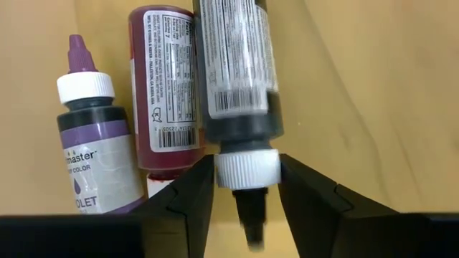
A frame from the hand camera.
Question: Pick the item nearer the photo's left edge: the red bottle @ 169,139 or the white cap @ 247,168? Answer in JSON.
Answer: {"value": "the red bottle"}

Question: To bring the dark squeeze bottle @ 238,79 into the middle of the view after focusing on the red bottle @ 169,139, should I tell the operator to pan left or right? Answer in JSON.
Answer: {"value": "right"}

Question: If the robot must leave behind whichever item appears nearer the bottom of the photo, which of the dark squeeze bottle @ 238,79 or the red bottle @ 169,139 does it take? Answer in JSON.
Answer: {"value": "the dark squeeze bottle"}

